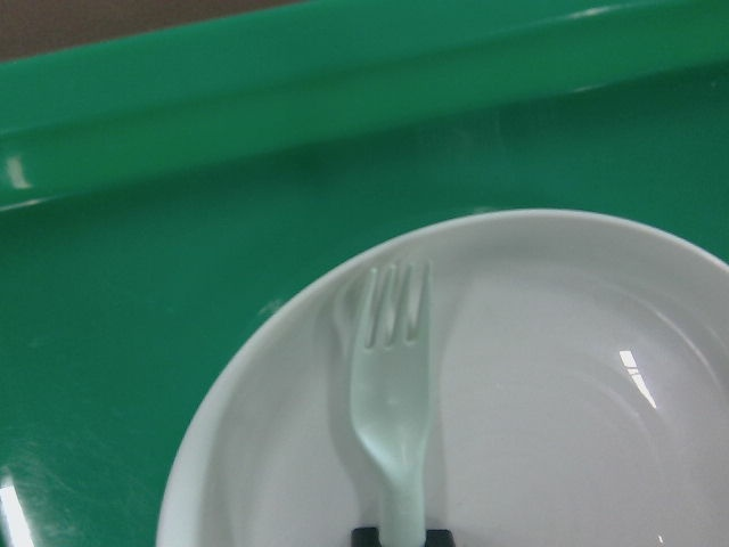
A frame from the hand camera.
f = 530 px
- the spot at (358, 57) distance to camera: 11.6 cm
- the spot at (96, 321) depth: 13.6 cm
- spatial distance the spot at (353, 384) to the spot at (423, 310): 2.7 cm
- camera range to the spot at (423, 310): 13.9 cm
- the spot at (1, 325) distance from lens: 13.4 cm
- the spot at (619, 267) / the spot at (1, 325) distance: 16.0 cm
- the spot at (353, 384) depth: 13.8 cm
